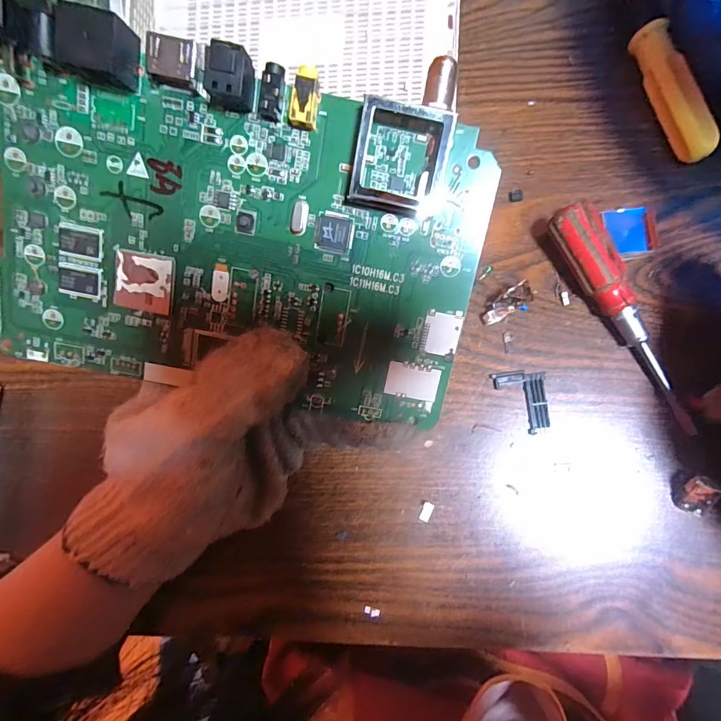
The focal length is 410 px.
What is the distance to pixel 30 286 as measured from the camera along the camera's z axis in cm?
15.0

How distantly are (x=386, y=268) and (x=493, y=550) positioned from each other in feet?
0.57

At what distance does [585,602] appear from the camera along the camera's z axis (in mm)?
211

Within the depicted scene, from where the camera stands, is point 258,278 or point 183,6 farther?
point 183,6

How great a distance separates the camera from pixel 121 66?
0.13m

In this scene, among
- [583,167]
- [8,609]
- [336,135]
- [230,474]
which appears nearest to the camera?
[336,135]

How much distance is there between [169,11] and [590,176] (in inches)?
10.51

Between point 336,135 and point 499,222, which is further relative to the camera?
point 499,222

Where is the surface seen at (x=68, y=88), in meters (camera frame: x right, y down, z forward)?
(-0.089, -0.083, 0.136)

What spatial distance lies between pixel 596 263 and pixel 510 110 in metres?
0.12

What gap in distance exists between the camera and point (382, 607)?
0.23 meters

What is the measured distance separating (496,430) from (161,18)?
12.21 inches

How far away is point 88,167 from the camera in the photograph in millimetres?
141

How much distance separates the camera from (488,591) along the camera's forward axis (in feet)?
0.72

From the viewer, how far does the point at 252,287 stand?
0.483ft

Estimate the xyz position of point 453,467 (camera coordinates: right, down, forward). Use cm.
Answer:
(5.5, 6.4, 23.1)

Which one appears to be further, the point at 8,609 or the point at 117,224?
the point at 8,609

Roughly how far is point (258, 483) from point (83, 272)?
104 millimetres

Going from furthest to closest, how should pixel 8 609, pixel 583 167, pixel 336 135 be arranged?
pixel 583 167
pixel 8 609
pixel 336 135

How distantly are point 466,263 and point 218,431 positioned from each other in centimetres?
10.2

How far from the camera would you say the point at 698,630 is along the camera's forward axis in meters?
0.20

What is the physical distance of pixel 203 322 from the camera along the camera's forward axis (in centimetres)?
15.1

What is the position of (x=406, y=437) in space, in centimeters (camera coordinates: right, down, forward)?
(1.8, 3.0, 14.9)
